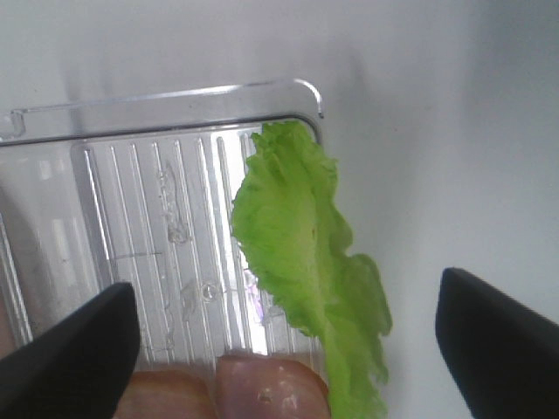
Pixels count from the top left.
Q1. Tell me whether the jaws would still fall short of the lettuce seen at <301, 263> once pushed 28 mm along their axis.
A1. yes

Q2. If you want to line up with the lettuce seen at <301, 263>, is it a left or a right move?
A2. right

